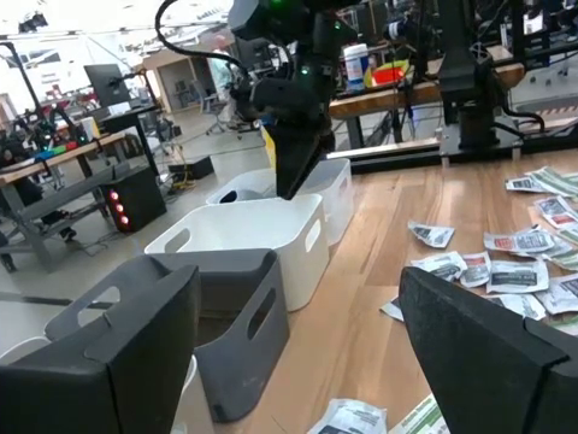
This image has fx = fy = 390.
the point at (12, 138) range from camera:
308 cm.
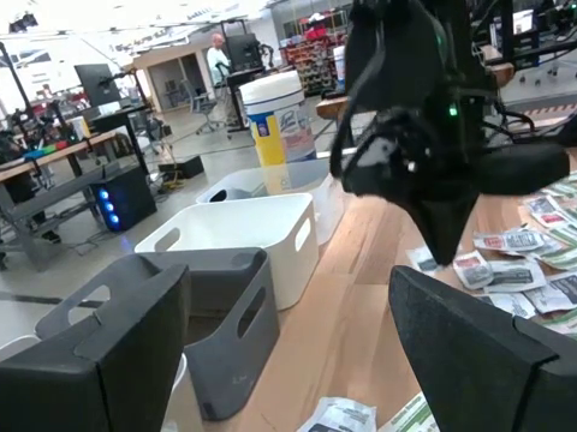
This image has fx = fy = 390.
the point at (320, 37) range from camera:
524 cm.
